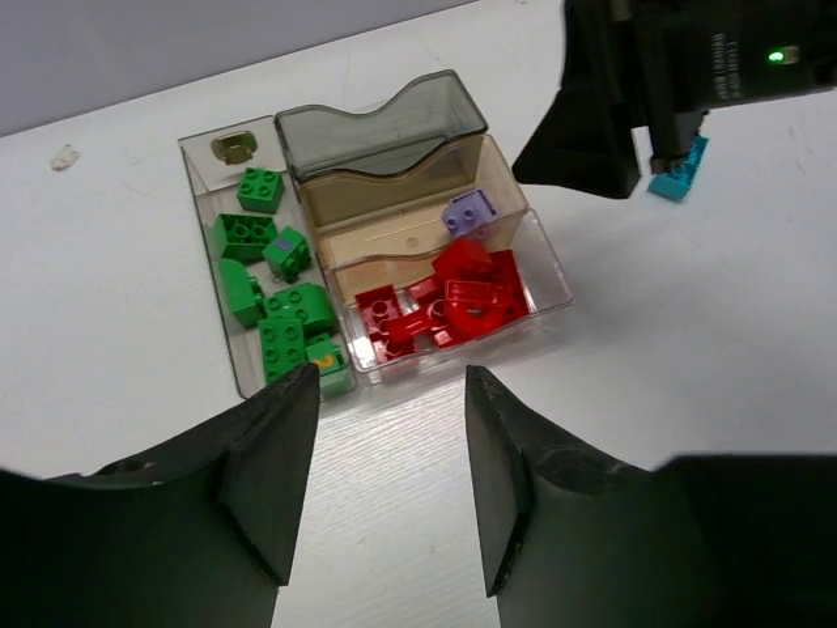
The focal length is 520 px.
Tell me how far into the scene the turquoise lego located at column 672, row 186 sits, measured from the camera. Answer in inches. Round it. About 18 in.
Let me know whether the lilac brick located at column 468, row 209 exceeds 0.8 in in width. Yep.
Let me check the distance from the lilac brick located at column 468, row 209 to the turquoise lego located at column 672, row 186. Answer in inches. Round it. About 8 in.
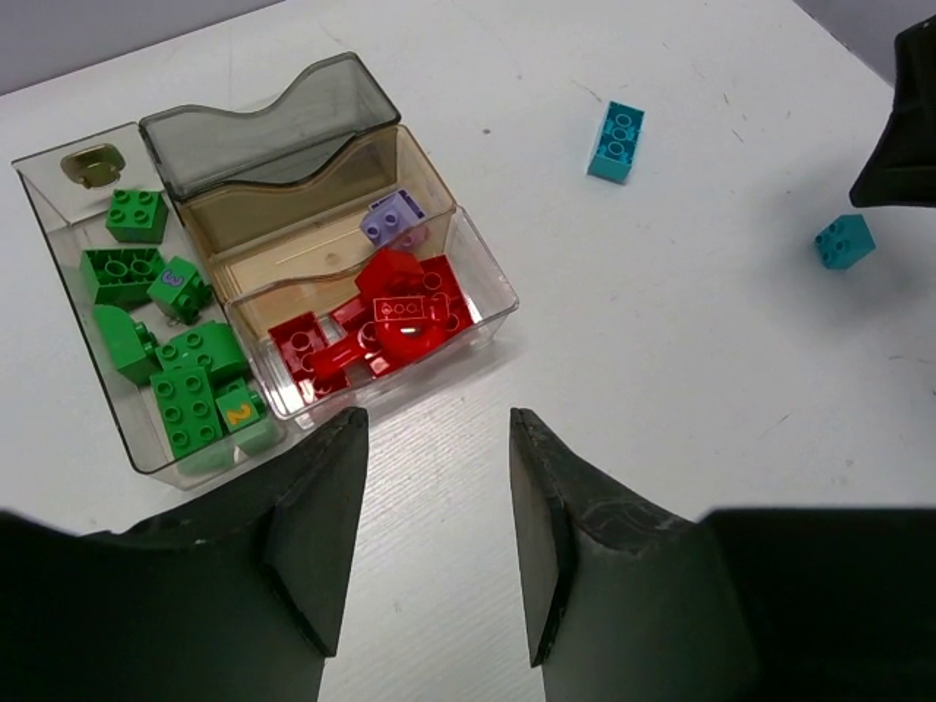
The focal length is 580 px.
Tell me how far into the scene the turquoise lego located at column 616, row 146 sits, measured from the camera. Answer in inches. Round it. About 19 in.
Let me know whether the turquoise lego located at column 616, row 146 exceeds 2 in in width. Nope.
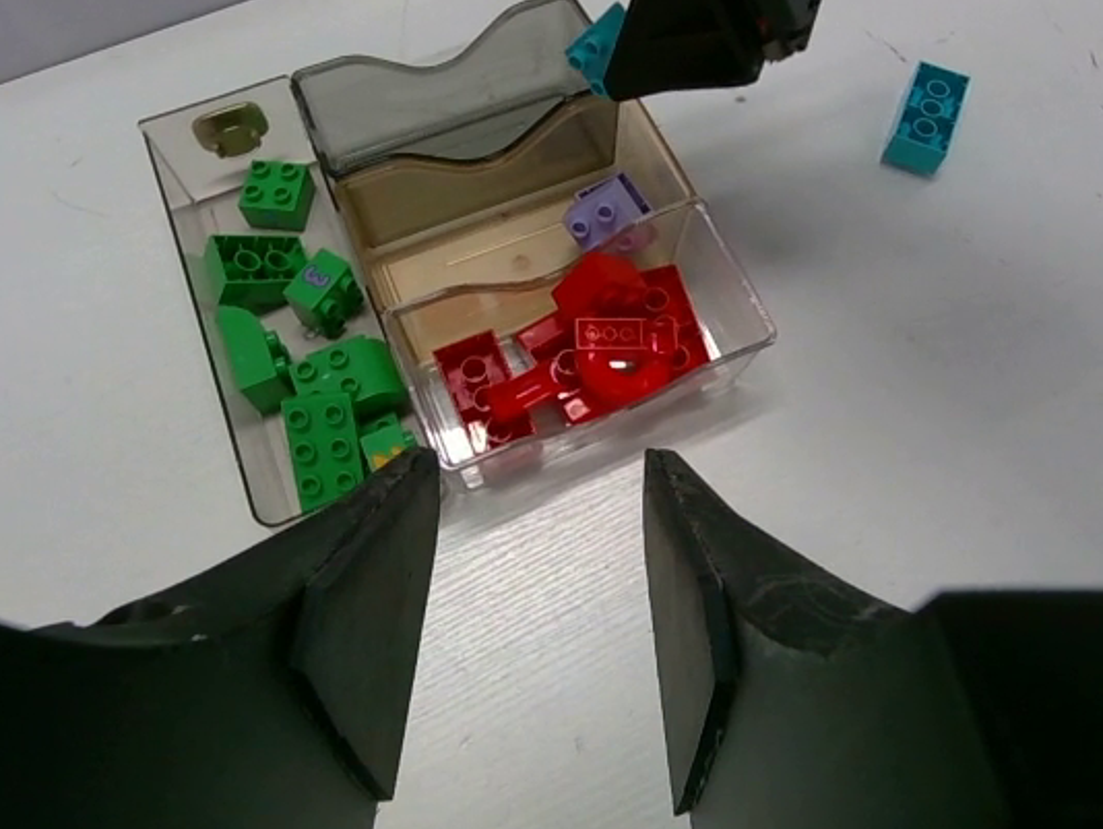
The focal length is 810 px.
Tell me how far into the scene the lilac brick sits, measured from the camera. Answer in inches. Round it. About 16 in.
